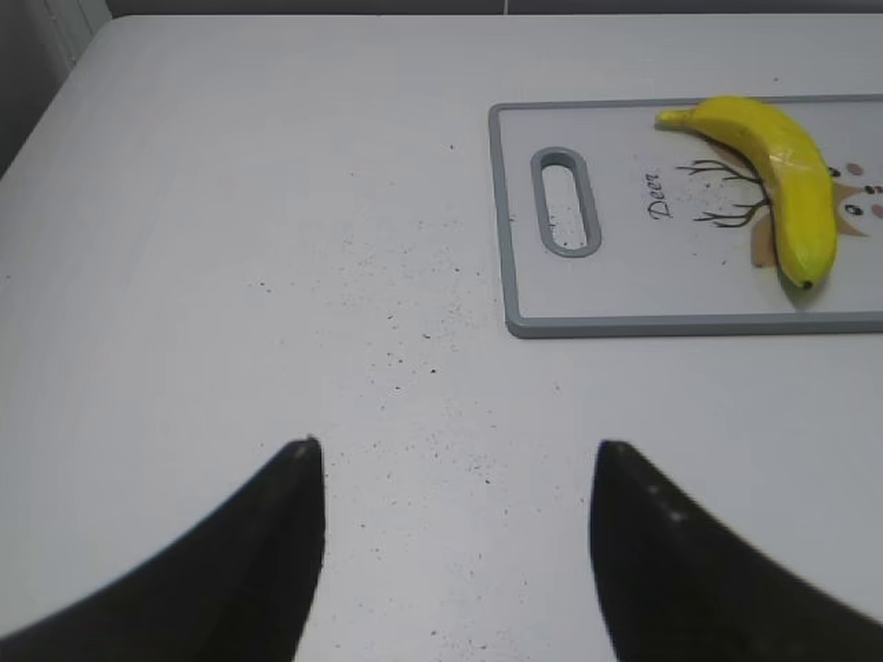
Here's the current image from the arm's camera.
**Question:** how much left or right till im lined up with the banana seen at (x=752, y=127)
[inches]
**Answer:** It comes to 8.1in to the right.

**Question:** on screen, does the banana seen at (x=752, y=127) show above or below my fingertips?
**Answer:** The banana seen at (x=752, y=127) appears above the fingertips in the image.

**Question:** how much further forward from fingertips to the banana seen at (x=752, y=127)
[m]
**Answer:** 0.383m from the fingertips.

